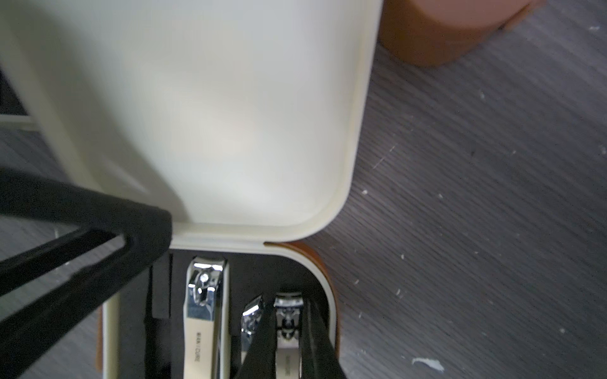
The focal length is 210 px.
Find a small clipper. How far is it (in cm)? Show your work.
Position in the image: (205, 271)
Edges: (183, 317), (221, 319)
Span in the image = sqrt((221 - 183)**2 + (319 - 317)**2) = 38 px
True span ~ 1.6 cm
Depth = focal length * true span / span in the image = 210 * 1.6 / 38 = 8.8 cm
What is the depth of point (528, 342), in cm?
10.3
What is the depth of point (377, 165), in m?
0.104
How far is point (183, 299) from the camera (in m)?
0.095
